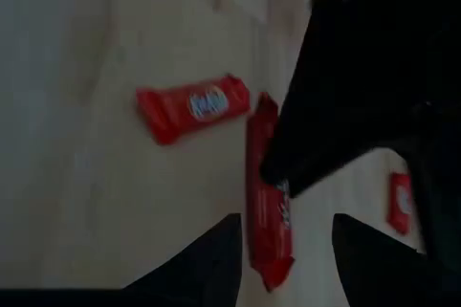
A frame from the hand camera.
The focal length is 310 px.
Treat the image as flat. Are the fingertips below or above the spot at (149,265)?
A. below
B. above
B
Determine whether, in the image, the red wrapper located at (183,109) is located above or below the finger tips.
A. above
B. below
A
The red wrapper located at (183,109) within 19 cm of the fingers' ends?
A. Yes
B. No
A
